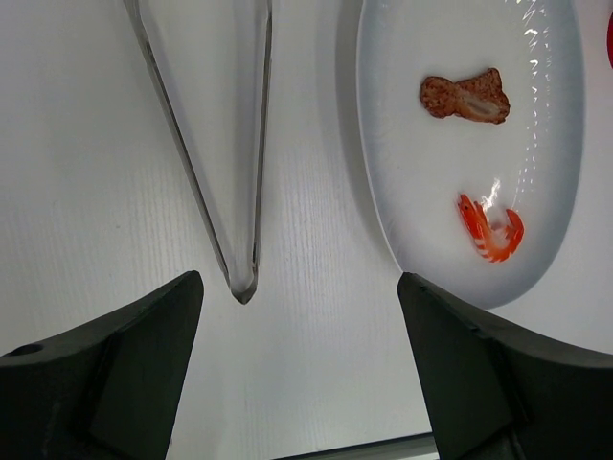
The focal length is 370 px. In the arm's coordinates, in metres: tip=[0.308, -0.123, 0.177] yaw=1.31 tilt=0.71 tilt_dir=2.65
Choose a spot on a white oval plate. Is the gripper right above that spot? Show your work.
White oval plate: pixel (520, 163)
Spot straight below the gripper: (266, 221)
Gap right in the image ≈ 0.229 m
Gap up in the image ≈ 0.051 m
Image right, in the arm's axes = (cos(yaw), sin(yaw)) = (cos(1.31), sin(1.31)) = (0.258, 0.966)
Image up, in the arm's axes = (-sin(yaw), cos(yaw)) = (-0.966, 0.258)
Move = gap right × image right + gap up × image up = 0.229 × (0.258, 0.966) + 0.051 × (-0.966, 0.258) = (0.010, 0.234) m
New position = tip + move = (0.308, -0.123) + (0.010, 0.234) = (0.318, 0.111) m
Length of the move = √(0.010² + 0.234²) = 0.234 m
Lined up (within 0.02 m)? 0.234 ≥ 0.02, so no
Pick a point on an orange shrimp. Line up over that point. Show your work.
Orange shrimp: pixel (486, 237)
Spot straight below the gripper: (266, 221)
Gap right in the image ≈ 0.195 m
Gap up in the image ≈ -0.015 m
Image right, in the arm's axes = (cos(yaw), sin(yaw)) = (cos(1.31), sin(1.31)) = (0.258, 0.966)
Image up, in the arm's axes = (-sin(yaw), cos(yaw)) = (-0.966, 0.258)
Move = gap right × image right + gap up × image up = 0.195 × (0.258, 0.966) + (-0.015) × (-0.966, 0.258) = (0.065, 0.184) m
New position = tip + move = (0.308, -0.123) + (0.065, 0.184) = (0.373, 0.061) m
Length of the move = √(0.065² + 0.184²) = 0.195 m
Lined up before the move (within 0.02 m)? 0.195 ≥ 0.02, so no
